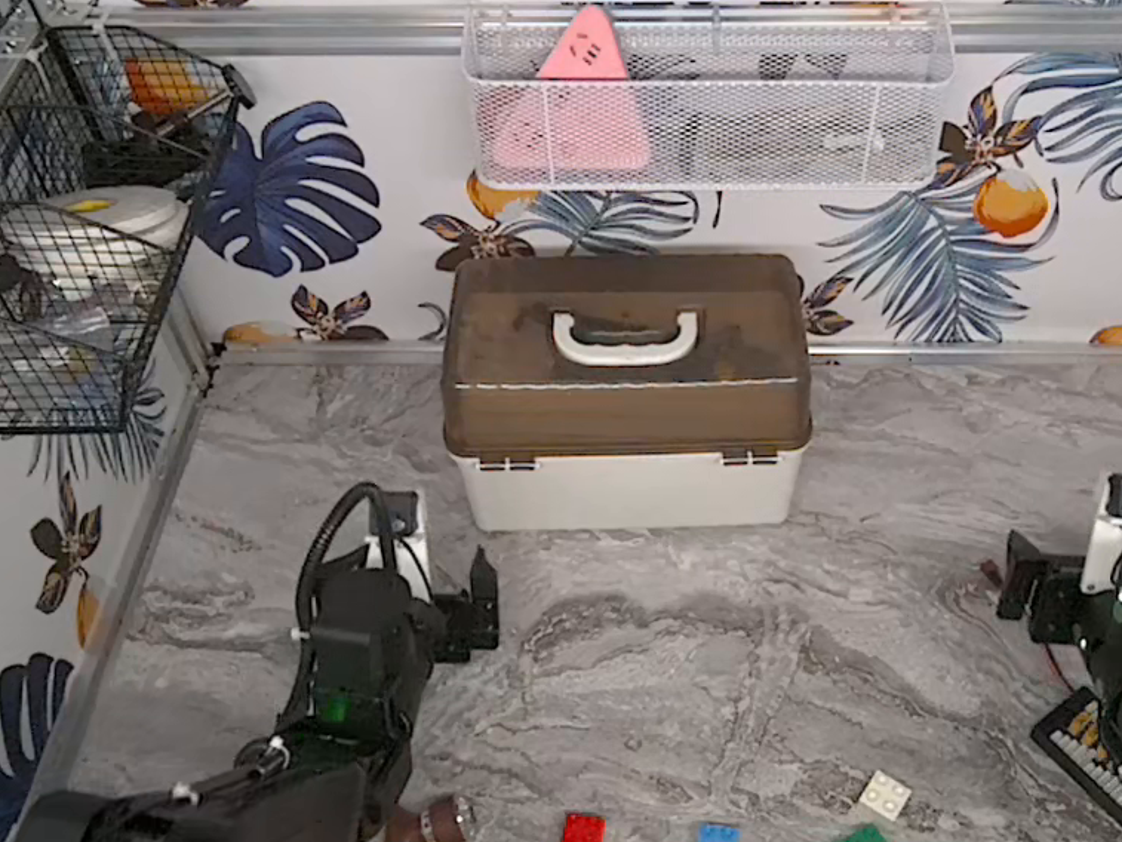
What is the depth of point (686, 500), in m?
1.047
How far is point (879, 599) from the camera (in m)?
1.041
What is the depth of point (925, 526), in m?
1.095
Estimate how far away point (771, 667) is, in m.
0.995
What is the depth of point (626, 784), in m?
0.924
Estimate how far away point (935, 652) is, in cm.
100.5
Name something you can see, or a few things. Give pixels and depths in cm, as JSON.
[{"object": "red lego brick upright", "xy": [581, 835], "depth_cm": 88.1}, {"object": "small white lego brick", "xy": [884, 793], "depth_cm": 90.3}, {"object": "brown lidded storage box", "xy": [627, 403], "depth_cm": 95.5}]
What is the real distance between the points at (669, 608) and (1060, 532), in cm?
39.6
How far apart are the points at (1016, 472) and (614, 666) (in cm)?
46.8
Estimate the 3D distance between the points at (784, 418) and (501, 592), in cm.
31.3
